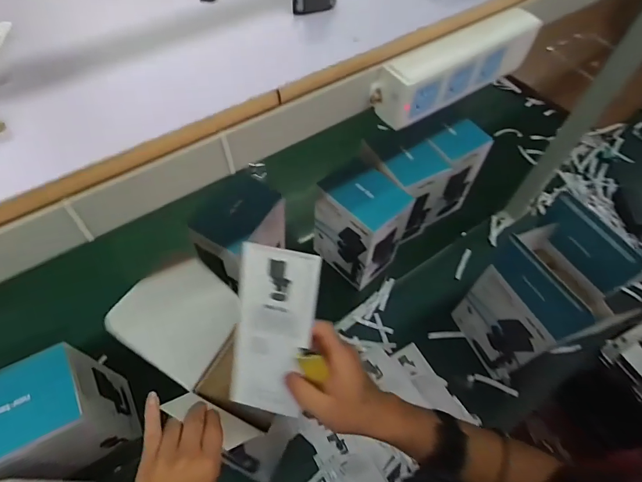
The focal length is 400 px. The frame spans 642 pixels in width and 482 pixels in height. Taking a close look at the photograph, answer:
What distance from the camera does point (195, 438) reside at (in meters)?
0.40

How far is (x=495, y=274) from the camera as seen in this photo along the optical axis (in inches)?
25.47

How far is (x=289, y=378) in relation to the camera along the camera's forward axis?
405 millimetres

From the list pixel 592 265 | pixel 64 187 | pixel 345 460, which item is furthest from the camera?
pixel 345 460

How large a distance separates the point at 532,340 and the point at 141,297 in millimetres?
595

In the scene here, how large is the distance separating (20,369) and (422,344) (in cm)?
68.7

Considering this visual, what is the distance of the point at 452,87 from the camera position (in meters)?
0.35

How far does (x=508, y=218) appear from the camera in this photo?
984mm

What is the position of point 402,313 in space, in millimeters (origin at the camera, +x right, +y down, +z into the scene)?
(174, 155, 850)

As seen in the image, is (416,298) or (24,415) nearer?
(24,415)

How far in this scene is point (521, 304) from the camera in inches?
24.25

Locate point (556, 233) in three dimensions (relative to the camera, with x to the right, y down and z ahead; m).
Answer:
(0.380, -0.013, 0.638)

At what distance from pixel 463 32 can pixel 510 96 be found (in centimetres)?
107.8

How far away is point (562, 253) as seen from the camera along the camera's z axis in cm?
65.0

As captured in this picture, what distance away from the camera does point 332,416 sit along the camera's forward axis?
0.39m

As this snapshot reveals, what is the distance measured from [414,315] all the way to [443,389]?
0.16 meters

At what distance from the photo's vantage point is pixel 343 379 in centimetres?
39.0

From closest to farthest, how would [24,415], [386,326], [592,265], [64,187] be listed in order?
1. [64,187]
2. [24,415]
3. [592,265]
4. [386,326]

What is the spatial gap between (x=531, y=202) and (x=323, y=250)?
0.53 metres

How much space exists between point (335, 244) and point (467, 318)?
0.30 metres

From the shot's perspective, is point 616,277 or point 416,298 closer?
point 616,277

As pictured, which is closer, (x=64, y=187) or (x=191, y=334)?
(x=64, y=187)

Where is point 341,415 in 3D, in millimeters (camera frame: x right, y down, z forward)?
(20, 172, 389)
